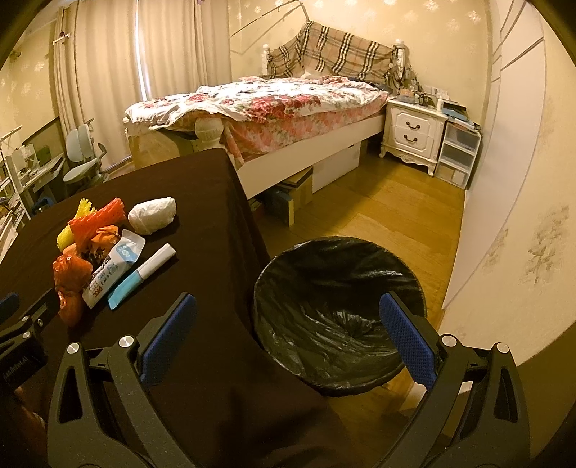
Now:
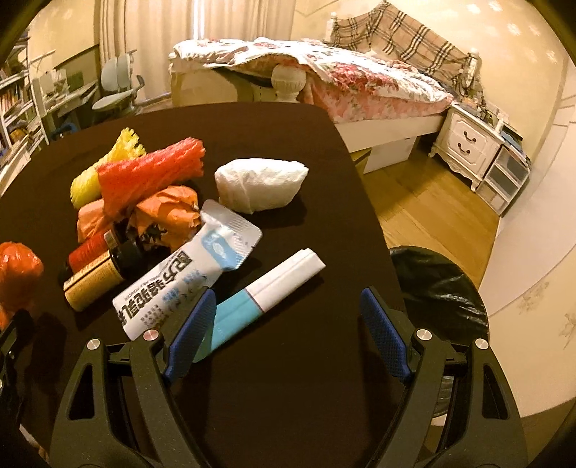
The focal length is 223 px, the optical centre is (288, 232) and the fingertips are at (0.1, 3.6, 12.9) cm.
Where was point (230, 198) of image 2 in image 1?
[136, 227]
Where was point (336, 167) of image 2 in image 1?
[207, 191]
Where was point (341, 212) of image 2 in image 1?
[199, 219]
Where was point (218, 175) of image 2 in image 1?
[128, 216]
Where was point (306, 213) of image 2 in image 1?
[179, 226]
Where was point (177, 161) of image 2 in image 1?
[108, 213]
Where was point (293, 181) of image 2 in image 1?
[163, 209]
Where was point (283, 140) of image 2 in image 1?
[183, 184]
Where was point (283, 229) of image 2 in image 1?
[164, 238]
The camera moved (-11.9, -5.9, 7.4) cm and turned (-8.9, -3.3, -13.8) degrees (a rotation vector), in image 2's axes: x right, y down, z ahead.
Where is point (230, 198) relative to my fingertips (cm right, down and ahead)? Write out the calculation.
Same point in image 1: (136, 227)
Lens distortion: too large to triangulate
Depth by eye ≈ 15.2 cm
Right of the camera ≈ -4.1 cm
Down from the camera ≈ -2.4 cm
From the fingertips = (right, down, depth) - fingertips = (-4.1, -2.4, 15.2) - (0.1, 3.6, 12.9) = (-4.2, -6.0, 2.3) cm
Between the fingers? no
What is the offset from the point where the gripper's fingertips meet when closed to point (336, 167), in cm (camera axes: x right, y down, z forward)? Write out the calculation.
Same point in image 1: (207, 191)
Lens distortion: small
Corrected for the turn = (207, 191) rotated by (8.9, 3.3, 13.8) degrees = (234, 138)
Shift in x = 234 - 336 = -102 px
Pixels from centre = 234 - 288 = -54 px
Depth = (focal length × move right - pixels from centre × move ahead) / shift = (223 × (-11.9) - (-54) × 7.4) / (-102) = (-2653.7 - (-399.6)) / (-102) = -2254.1 / (-102) = 22.1 cm
Right of the camera ≈ 4.9 cm
Down from the camera ≈ -6.7 cm
From the fingertips = (right, down, depth) - fingertips = (4.9, -6.7, 22.1) - (0.1, 3.6, 12.9) = (4.8, -10.3, 9.2) cm
Between the fingers? no
